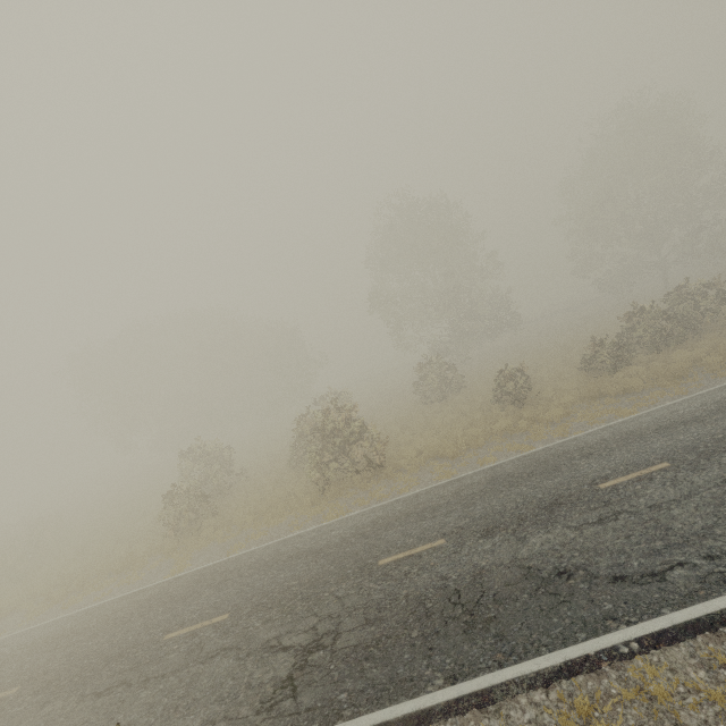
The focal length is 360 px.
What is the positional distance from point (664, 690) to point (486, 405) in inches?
600

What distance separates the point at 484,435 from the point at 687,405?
6.82 metres

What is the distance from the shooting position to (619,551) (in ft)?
22.7

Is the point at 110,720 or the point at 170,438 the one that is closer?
the point at 110,720

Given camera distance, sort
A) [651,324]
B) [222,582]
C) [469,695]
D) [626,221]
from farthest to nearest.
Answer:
[626,221]
[651,324]
[222,582]
[469,695]

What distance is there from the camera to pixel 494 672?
561 centimetres

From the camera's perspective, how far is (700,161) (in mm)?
31984

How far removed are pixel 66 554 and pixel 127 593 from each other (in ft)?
39.4

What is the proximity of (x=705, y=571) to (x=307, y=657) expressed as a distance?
7.18m

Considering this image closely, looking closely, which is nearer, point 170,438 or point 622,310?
point 622,310

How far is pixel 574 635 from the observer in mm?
5711

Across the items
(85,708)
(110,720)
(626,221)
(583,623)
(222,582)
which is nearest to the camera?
(583,623)

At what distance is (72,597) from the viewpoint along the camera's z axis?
570 inches

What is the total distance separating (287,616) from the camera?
845 cm

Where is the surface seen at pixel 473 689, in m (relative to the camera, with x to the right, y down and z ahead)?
(1.67, 4.92, 5.48)

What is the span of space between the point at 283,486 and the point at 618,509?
49.5 ft

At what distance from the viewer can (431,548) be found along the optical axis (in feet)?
29.6

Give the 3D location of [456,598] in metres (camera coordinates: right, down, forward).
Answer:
(1.86, 4.68, 7.21)

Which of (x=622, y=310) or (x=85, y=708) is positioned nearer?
(x=85, y=708)

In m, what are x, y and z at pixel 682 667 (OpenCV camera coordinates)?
(4.33, 4.13, 4.92)
